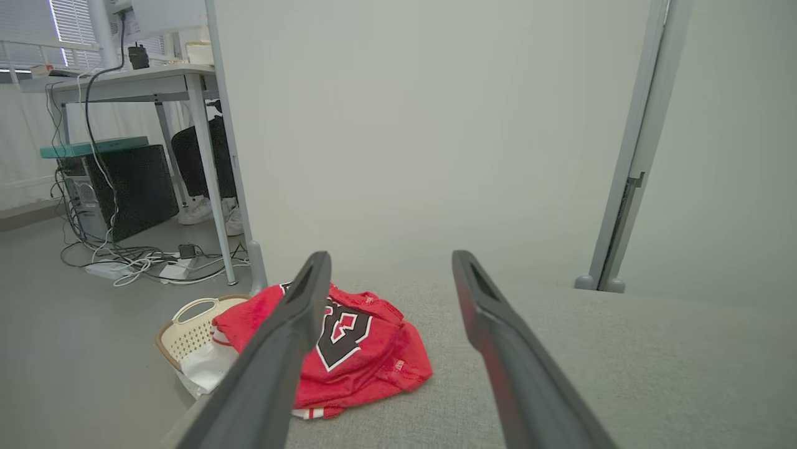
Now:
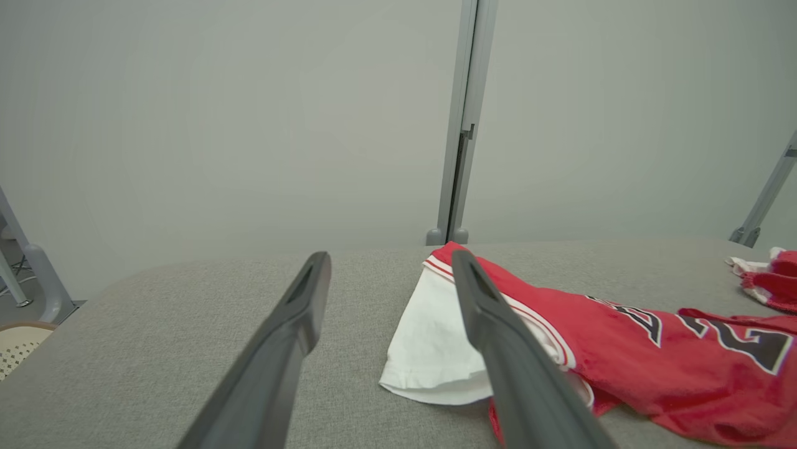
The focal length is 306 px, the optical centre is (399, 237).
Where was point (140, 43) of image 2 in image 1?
[357, 102]
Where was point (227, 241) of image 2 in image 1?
[388, 258]
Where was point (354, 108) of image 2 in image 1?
[518, 153]
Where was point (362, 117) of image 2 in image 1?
[525, 161]
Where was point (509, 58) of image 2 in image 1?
[693, 106]
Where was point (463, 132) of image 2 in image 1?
[630, 179]
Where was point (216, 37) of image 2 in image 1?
[412, 97]
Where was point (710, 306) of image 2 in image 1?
out of view
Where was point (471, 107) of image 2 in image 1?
[642, 155]
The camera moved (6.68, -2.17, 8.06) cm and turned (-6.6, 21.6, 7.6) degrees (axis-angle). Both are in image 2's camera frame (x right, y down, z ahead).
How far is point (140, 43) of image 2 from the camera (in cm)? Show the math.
Match in image 1: (357, 102)
Lens distortion: too large to triangulate
Estimated depth ~ 54.1 cm
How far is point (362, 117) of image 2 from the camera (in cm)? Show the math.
Match in image 1: (525, 161)
Lens distortion: small
Without the rotation = (525, 161) rotated by (6.6, -21.6, -7.6) degrees = (393, 121)
Parallax in x = 393 - 362 = 31 px
Pixels from centre = 393 - 399 = -6 px
Depth = (focal length * move right - pixels from centre * move ahead) / parallax = (306 * 6.68 - (-6) * 8.06) / 31 = (2044.08 - (-48.36)) / 31 = 2092.44 / 31 = 67.5 cm
